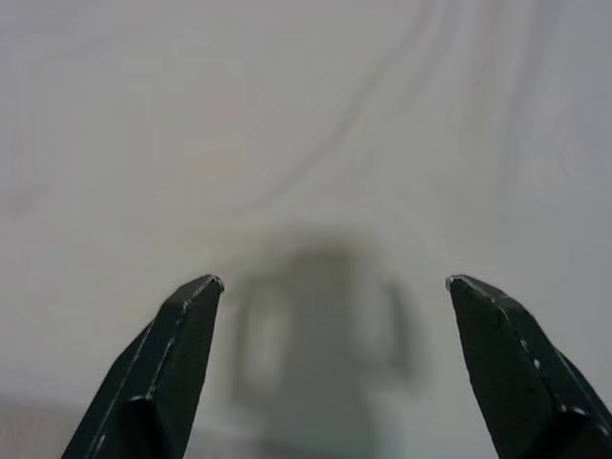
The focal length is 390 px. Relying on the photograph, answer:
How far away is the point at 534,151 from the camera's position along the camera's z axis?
23.1 cm

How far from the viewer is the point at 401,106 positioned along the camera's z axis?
0.254 meters

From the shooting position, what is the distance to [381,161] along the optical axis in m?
0.239

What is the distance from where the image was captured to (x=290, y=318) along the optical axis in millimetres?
210

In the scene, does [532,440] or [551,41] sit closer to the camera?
[532,440]

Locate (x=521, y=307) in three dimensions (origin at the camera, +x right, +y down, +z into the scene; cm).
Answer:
(4.7, 1.8, 8.5)

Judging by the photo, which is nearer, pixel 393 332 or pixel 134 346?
pixel 134 346

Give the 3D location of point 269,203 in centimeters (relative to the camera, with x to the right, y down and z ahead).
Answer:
(-2.4, -1.5, 23.6)

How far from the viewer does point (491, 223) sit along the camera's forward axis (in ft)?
0.710

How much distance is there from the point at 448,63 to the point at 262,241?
0.577ft

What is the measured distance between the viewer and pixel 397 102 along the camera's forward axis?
0.836ft

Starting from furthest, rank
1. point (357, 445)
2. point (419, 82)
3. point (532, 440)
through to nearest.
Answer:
point (419, 82), point (357, 445), point (532, 440)

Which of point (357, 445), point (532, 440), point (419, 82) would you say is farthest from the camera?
point (419, 82)

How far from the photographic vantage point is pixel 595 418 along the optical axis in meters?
0.063

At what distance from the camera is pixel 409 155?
0.783 feet

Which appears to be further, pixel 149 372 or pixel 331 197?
pixel 331 197

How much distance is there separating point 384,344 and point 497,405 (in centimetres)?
12.0

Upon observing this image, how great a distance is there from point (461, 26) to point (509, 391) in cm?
27.4

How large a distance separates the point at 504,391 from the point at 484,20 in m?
0.281

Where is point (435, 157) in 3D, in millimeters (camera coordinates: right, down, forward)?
(78, -43, 236)

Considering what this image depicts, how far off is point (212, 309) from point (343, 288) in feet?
0.381

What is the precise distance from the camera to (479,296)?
0.314ft
